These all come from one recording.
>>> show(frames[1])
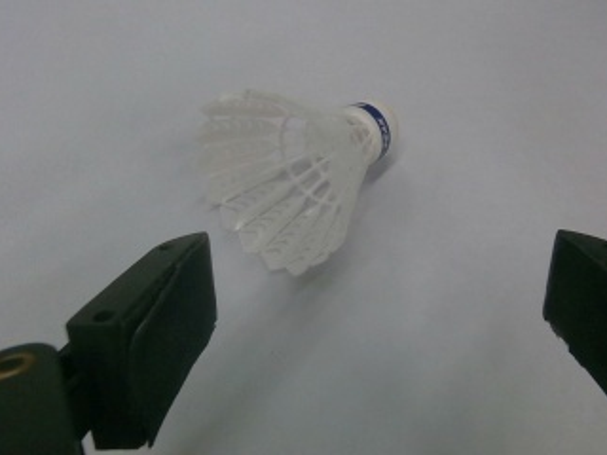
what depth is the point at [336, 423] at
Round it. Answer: 0.13 metres
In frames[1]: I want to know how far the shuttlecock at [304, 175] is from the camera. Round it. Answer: 0.17 metres
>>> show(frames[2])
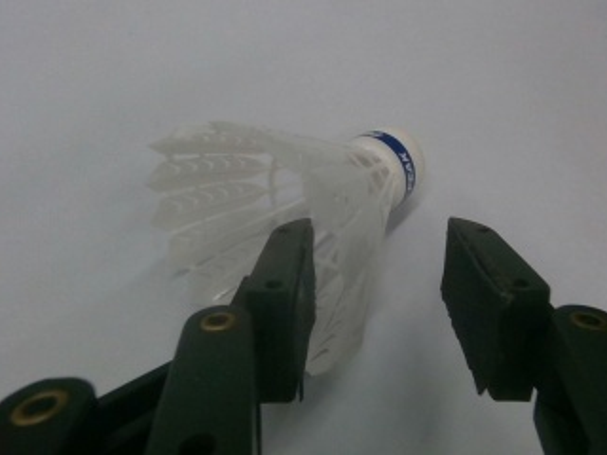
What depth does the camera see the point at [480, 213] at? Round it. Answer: 0.15 metres
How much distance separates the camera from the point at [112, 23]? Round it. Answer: 0.17 metres
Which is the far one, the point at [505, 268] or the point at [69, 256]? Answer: The point at [69, 256]
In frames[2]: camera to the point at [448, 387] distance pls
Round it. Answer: 0.12 metres
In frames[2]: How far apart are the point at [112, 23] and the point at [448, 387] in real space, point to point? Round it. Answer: 0.18 metres
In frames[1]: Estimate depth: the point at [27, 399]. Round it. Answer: 0.06 metres
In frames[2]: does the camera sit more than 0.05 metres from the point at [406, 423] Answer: Yes
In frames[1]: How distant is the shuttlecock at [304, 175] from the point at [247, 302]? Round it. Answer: 0.06 metres
